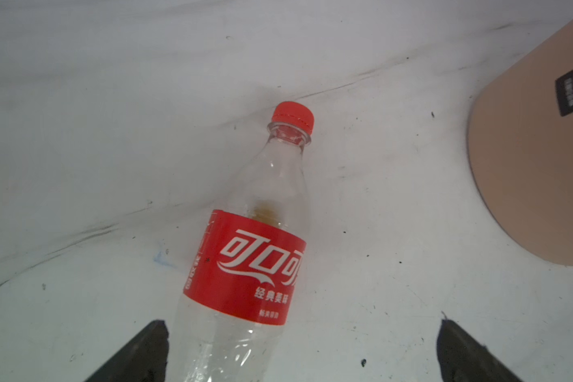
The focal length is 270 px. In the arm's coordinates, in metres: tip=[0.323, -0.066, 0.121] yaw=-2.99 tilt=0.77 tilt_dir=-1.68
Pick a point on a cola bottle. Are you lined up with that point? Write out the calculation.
Cola bottle: pixel (242, 269)
Spot straight below the gripper: (266, 306)
Error right in the picture ≈ -0.014 m
Error up in the picture ≈ 0.017 m
Picture right, in the arm's axes = (cos(yaw), sin(yaw)) = (cos(-2.99), sin(-2.99)) = (-0.989, -0.151)
Picture up, in the arm's axes = (-sin(yaw), cos(yaw)) = (0.151, -0.989)
Move = error right * picture right + error up * picture up = -0.014 * (-0.989, -0.151) + 0.017 * (0.151, -0.989) = (0.016, -0.015) m
Goal = tip + move = (0.323, -0.066) + (0.016, -0.015) = (0.339, -0.081) m
Length of the move = sqrt(0.016^2 + (-0.015)^2) = 0.022 m
Lined up (within 0.02 m)? 0.022 >= 0.02, so no
